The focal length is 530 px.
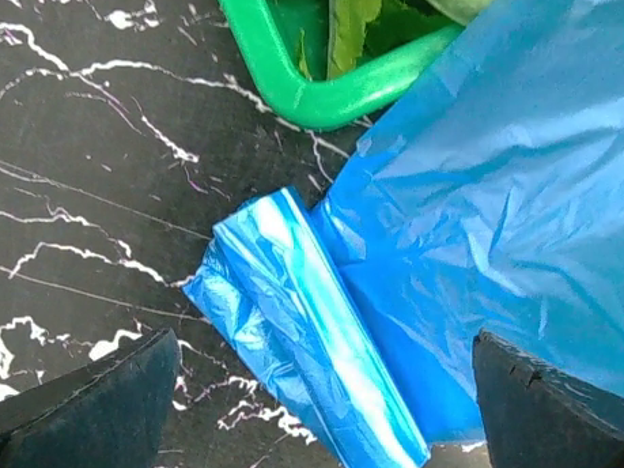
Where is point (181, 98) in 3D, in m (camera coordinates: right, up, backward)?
(-0.051, 0.052, -0.213)

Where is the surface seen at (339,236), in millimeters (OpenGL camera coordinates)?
(10, -1, -190)

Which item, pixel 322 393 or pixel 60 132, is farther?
pixel 60 132

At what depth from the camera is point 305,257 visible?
17.8 centimetres

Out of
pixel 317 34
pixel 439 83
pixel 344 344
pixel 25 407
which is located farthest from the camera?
pixel 317 34

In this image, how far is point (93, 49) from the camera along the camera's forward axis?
21.4 centimetres

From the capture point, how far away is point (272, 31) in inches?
5.79

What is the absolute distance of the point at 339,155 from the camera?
210mm

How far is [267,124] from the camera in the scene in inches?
8.32

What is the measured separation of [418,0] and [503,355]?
10.6 cm

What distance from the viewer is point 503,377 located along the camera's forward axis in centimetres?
11.9

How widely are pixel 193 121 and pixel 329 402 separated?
119 millimetres

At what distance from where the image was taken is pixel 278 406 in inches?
8.59

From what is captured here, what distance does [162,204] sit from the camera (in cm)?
21.6

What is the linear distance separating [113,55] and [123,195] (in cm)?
5.4

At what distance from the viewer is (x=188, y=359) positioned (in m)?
0.219

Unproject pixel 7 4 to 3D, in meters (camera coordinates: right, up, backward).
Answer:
(-0.118, 0.088, -0.215)

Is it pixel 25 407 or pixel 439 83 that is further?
pixel 439 83

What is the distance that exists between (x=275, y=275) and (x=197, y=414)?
3.28 inches

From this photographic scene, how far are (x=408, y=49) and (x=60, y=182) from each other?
0.150 metres

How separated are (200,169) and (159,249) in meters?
0.037

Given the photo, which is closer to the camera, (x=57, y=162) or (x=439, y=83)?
(x=439, y=83)

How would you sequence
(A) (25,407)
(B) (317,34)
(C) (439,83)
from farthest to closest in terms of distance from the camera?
(B) (317,34) > (C) (439,83) > (A) (25,407)
